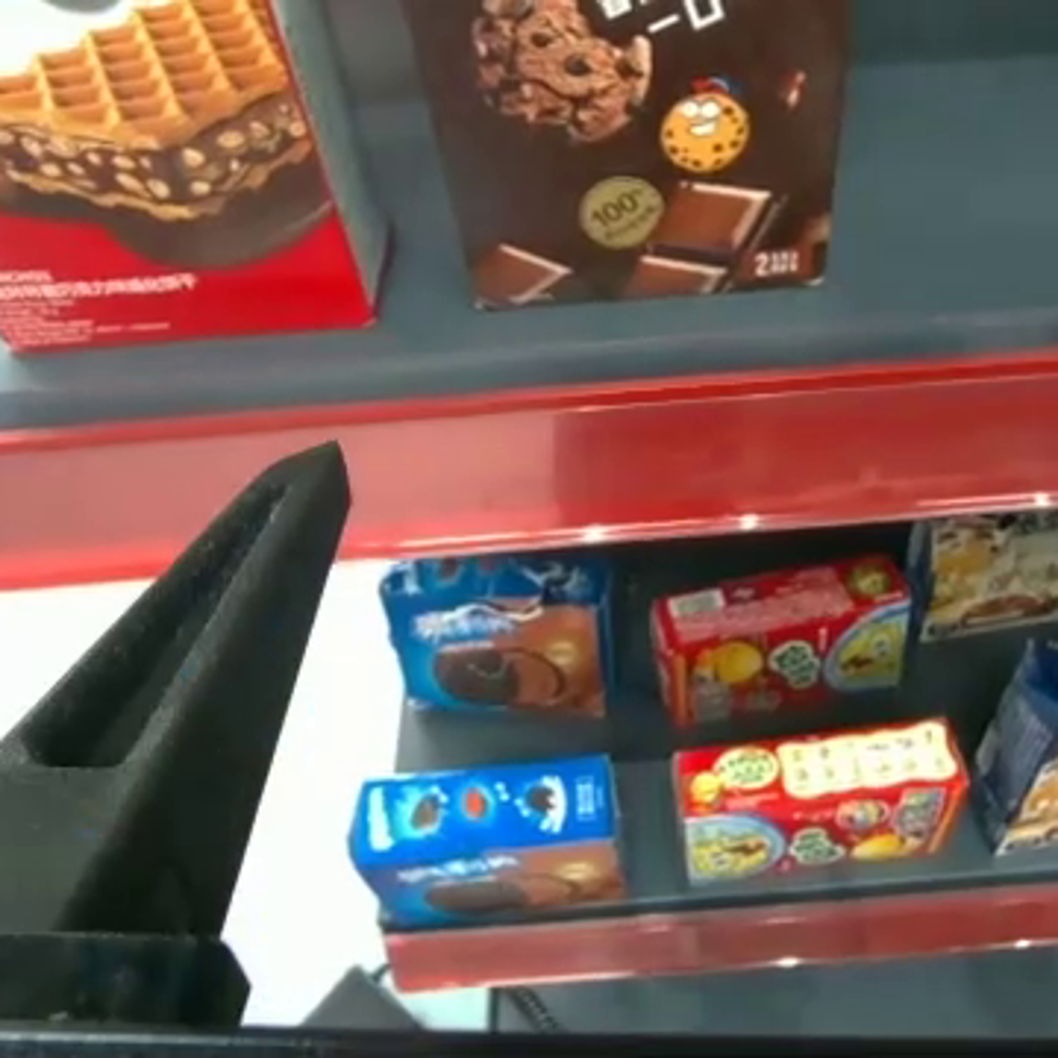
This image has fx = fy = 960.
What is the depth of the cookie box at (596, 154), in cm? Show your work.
Physical size ≈ 8.0 cm
Endpoints: (442, 154), (836, 154)
Size in pixels = 836 - 442 = 394 px
Depth = focal length · physical size / size in pixels = 960 · 8.0 / 394 = 19.5 cm
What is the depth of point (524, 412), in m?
0.207
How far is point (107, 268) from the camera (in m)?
0.204
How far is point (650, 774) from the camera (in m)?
0.531
